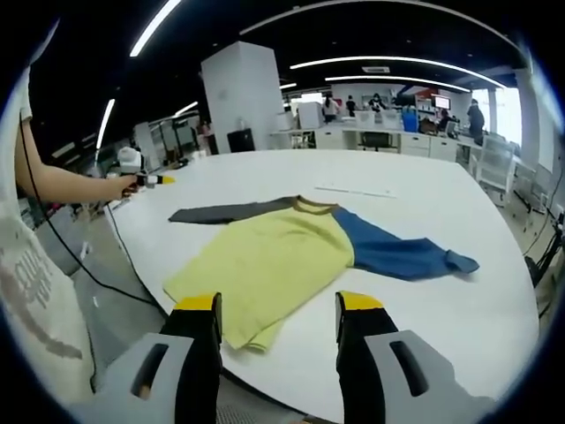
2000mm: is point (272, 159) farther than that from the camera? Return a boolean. False
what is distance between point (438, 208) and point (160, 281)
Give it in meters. Roughly 0.760m
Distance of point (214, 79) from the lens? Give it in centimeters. Roughly 266.7cm
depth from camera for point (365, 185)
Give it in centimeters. Roughly 59.7cm
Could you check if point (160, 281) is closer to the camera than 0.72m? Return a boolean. True
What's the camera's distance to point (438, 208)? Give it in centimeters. Roughly 40.0cm
